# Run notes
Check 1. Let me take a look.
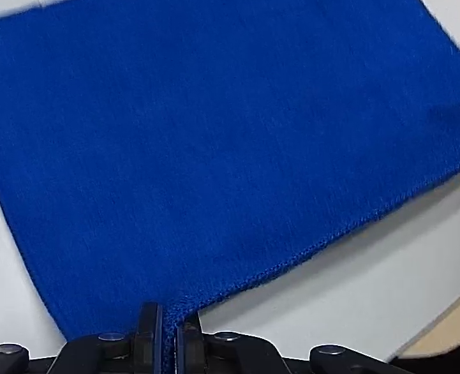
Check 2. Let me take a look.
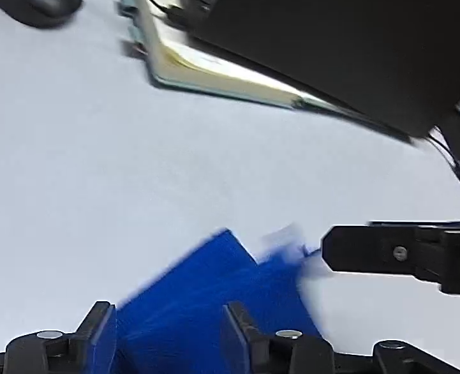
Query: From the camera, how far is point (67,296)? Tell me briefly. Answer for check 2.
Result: About 23.7 cm from the camera.
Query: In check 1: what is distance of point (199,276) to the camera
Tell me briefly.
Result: Approximately 21.6 cm.
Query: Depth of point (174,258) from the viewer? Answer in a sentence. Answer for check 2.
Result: Point (174,258) sits about 28.5 cm away.
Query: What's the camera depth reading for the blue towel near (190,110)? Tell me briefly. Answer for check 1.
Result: Looks like 24.5 cm.
